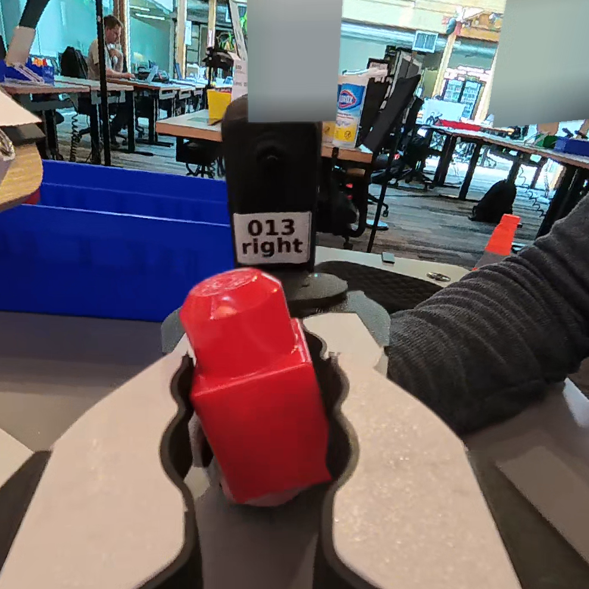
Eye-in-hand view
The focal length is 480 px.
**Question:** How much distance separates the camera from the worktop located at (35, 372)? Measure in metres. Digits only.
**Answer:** 0.354

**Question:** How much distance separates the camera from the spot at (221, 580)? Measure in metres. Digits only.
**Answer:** 0.211

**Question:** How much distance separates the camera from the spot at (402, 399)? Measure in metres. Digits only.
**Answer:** 0.105

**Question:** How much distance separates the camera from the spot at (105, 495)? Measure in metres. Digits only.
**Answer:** 0.074

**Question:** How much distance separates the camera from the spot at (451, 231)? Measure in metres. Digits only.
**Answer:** 4.776

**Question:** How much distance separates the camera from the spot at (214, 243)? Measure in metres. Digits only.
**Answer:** 0.439

